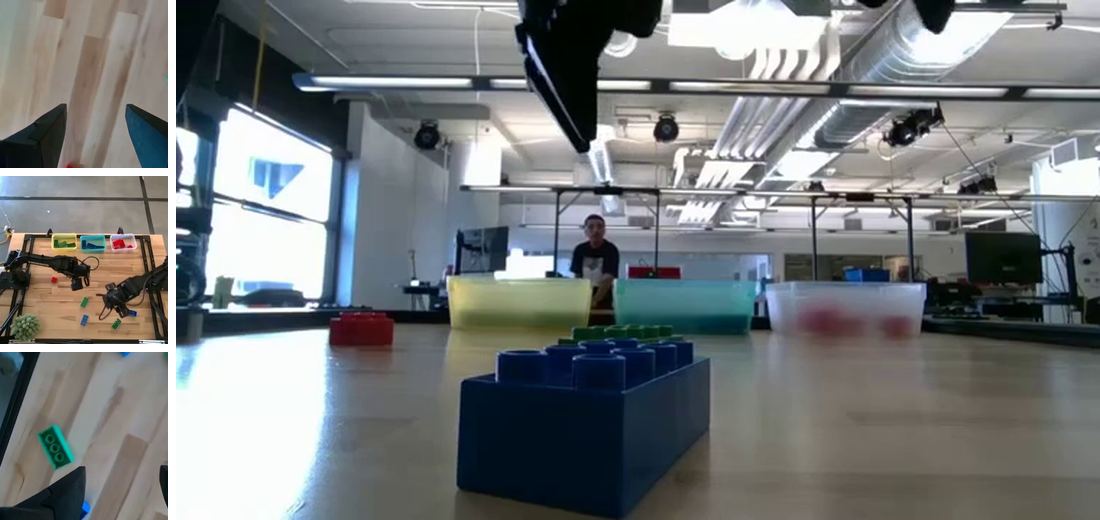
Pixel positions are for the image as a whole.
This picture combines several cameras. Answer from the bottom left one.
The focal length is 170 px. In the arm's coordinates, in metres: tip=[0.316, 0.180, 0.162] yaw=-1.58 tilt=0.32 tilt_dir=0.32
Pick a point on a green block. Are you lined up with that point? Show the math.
Green block: at (56, 447)
Going straight down, the gripper lands at: (126, 449)
Gap right in the picture ≈ -0.111 m
Gap up in the picture ≈ 0.003 m
Picture right, in the arm's axes = (cos(yaw), sin(yaw)) = (cos(-1.58), sin(-1.58)) = (-0.009, -1.000)
Picture up, in the arm's axes = (-sin(yaw), cos(yaw)) = (1.000, -0.009)
Move = gap right × picture right + gap up × picture up = -0.111 × (-0.009, -1.000) + 0.003 × (1.000, -0.009) = (0.004, 0.111) m
New position = tip + move = (0.316, 0.180) + (0.004, 0.111) = (0.320, 0.291) m
Length of the move = √(0.004² + 0.111²) = 0.111 m
Lined up (within 0.02 m)? 0.111 ≥ 0.02, so no
